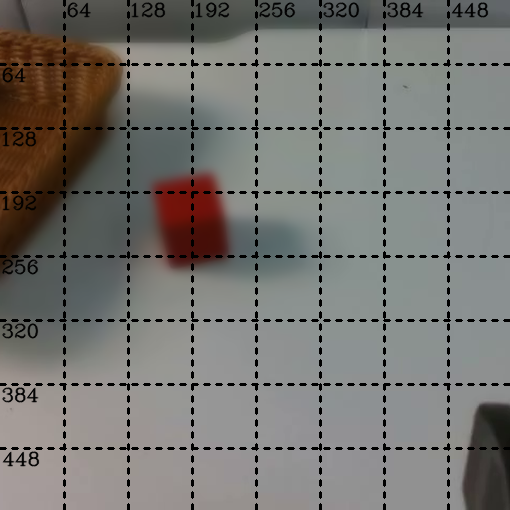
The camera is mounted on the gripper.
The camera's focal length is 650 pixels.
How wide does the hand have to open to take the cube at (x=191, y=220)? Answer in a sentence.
The cube at (x=191, y=220) is roughly 2 in across.
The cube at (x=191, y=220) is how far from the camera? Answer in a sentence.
As far as I can tell, the cube at (x=191, y=220) is 19 in from the camera.
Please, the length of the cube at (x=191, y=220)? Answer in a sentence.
Tip to tip, the cube at (x=191, y=220) measures about 3 in.
